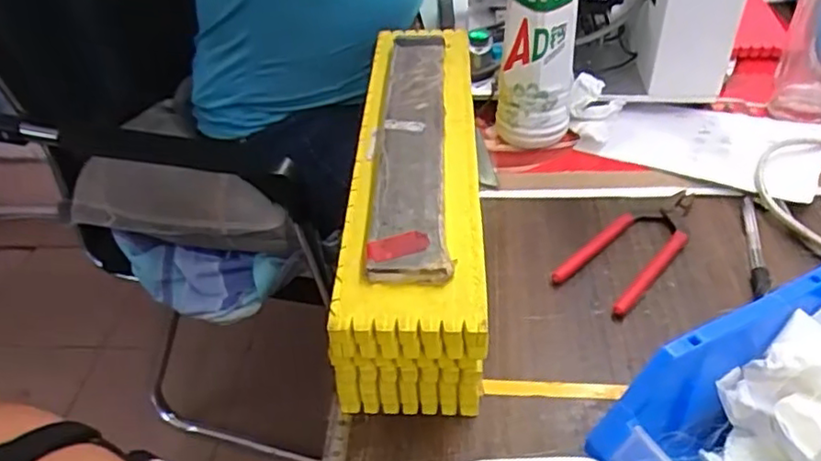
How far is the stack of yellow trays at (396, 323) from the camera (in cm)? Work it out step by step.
Edge pixels: (408, 29), (408, 415)
Physical size across the view ≈ 28.3 cm
Size in pixels = 415 − 29 = 386 px
Focal length ≈ 640 px
Distance = focal length × physical size ÷ size in pixels = 640 × 28.3 ÷ 386 = 46.9 cm
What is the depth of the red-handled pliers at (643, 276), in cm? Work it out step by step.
Edge pixels: (551, 283), (691, 197)
Physical size across the view ≈ 12.3 cm
Size in pixels = √((691 − 551)² + (283 − 197)²) = 164 px
Distance = focal length × physical size ÷ size in pixels = 640 × 12.3 ÷ 164 = 48.0 cm
